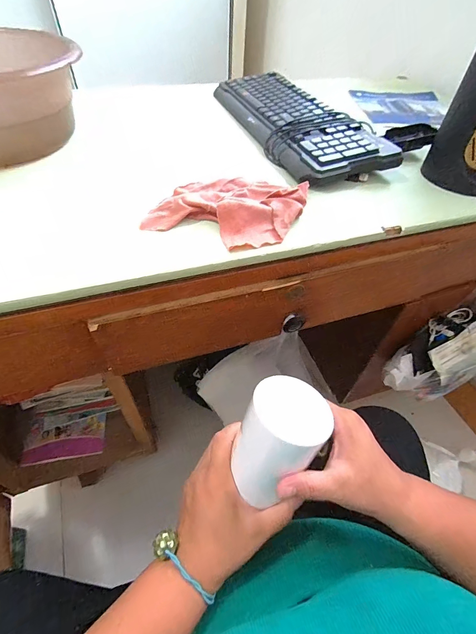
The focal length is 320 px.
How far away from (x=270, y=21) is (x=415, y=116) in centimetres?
128.8

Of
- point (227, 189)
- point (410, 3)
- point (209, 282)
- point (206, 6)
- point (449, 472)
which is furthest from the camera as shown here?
point (206, 6)

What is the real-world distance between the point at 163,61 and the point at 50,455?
1.806 meters

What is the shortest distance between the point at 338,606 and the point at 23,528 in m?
0.821

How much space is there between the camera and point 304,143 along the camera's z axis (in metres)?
0.479

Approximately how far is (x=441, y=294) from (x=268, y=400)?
522 mm

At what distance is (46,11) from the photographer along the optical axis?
1.218 meters

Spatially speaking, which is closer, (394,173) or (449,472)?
(394,173)

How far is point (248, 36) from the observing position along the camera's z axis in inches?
59.63

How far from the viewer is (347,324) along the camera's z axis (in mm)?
782

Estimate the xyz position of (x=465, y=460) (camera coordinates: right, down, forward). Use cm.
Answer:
(63.5, 40.0, 89.4)

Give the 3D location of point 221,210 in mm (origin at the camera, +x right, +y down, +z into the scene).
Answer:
(-19, -123, 369)

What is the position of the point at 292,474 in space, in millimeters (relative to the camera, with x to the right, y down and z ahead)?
(46, 132, 268)

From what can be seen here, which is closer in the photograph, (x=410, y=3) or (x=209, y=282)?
(x=209, y=282)

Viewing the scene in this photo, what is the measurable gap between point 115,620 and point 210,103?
0.822 meters

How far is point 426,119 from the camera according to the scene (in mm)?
672

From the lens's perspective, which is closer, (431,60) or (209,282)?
(209,282)

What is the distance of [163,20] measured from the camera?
1485mm

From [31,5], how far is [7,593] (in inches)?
69.85

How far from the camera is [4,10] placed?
117.7 cm

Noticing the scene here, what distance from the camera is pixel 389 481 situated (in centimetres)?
28.1

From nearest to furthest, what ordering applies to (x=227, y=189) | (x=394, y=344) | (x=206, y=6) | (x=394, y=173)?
(x=227, y=189), (x=394, y=173), (x=394, y=344), (x=206, y=6)

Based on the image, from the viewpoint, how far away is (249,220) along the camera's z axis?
379mm
